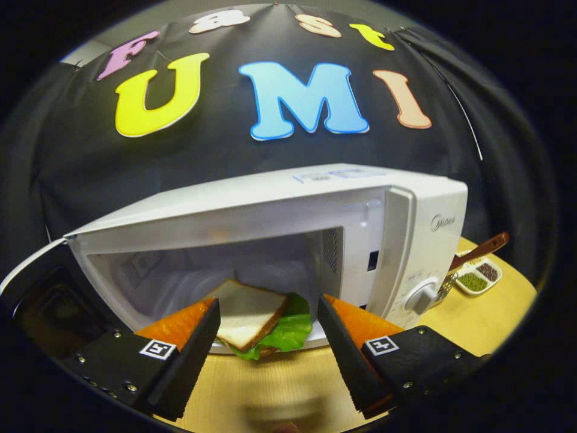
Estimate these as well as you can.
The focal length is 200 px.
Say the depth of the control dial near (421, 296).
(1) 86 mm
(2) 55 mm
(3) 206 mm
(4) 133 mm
4
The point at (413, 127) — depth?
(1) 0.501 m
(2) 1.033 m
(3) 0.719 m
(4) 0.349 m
1
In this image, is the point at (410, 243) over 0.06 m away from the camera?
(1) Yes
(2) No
1
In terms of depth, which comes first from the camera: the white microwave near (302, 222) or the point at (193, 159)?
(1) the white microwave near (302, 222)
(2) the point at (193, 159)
1
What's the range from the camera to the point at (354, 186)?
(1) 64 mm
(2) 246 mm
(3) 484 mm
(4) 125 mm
4
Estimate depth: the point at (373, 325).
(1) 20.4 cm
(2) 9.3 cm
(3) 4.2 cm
2
